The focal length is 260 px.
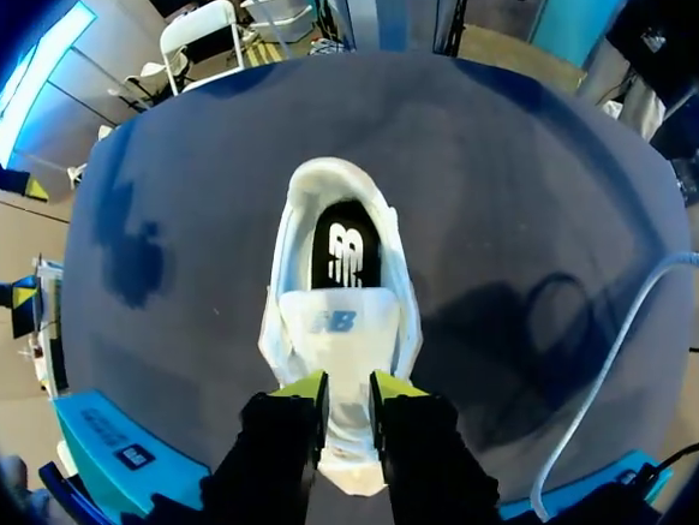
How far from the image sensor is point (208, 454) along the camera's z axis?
0.238 metres

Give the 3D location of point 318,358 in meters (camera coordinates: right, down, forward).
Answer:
(-0.017, 0.054, 0.136)

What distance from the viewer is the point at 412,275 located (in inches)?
9.40

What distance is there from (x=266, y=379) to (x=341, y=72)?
1.345ft

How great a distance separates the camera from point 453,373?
0.218 meters

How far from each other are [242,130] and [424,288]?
1.028 feet

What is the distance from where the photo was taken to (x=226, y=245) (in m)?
0.274

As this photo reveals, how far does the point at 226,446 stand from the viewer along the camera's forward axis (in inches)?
9.30

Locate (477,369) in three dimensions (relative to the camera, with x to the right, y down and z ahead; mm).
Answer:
(128, 105, 214)

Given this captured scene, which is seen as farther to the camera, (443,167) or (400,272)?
(443,167)

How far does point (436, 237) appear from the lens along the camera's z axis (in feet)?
0.790

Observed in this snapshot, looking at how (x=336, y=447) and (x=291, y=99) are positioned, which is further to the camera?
(x=291, y=99)

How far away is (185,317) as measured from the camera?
0.884 ft

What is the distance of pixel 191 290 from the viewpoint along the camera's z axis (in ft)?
0.897

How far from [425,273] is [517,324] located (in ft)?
0.375

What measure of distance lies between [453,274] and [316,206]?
14.5 centimetres
